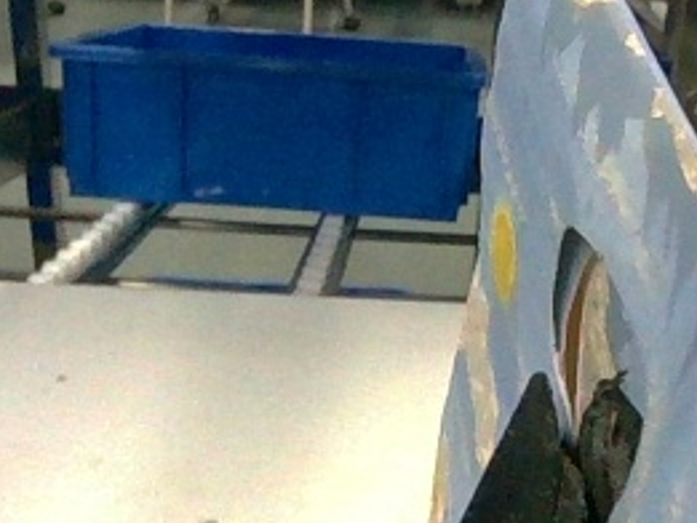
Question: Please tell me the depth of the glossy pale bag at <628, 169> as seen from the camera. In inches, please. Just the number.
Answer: 3.3

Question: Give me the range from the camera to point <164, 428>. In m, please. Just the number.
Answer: 0.661

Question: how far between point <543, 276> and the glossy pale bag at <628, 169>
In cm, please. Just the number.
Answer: 2.6

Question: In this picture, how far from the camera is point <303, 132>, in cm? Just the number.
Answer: 118.2

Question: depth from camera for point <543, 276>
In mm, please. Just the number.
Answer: 109

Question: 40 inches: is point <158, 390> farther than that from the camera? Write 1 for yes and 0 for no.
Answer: 0

